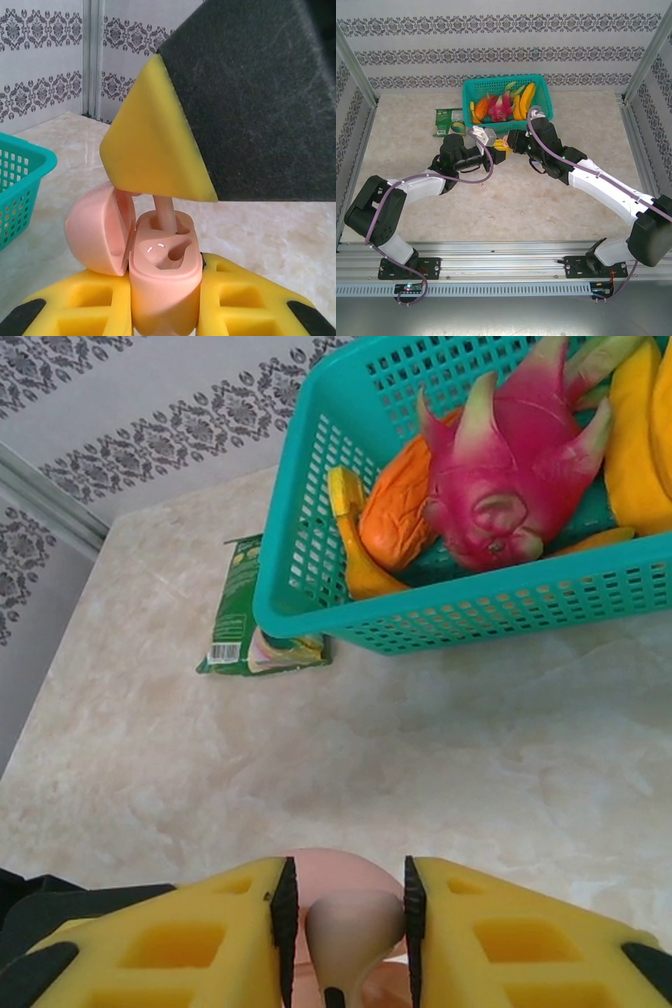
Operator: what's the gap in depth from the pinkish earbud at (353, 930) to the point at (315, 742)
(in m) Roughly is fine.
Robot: ~0.32 m
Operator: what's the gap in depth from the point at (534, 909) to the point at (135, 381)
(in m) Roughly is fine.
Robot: ~0.48 m
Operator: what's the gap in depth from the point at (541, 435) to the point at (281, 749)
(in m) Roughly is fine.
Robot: ~0.11 m
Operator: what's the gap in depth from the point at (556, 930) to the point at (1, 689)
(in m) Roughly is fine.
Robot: ~0.61 m
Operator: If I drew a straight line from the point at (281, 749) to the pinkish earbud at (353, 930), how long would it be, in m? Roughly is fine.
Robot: ~0.34 m
